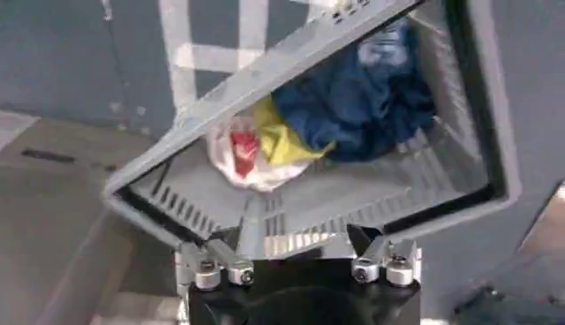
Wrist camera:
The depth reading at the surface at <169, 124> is 16 inches.
